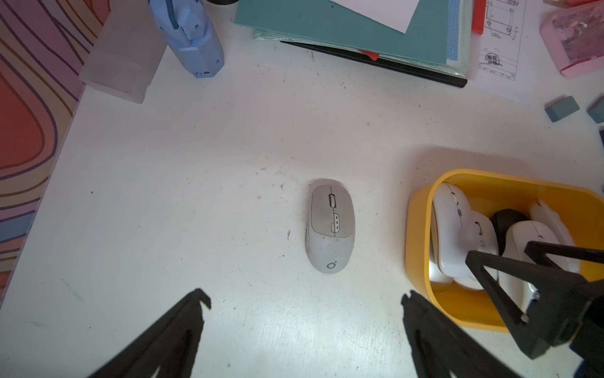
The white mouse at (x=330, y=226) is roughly 6 centimeters across.
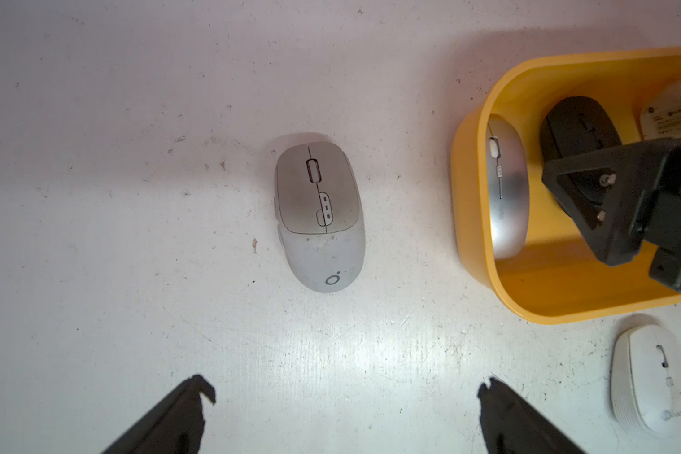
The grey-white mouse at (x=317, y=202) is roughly 6 centimeters across.
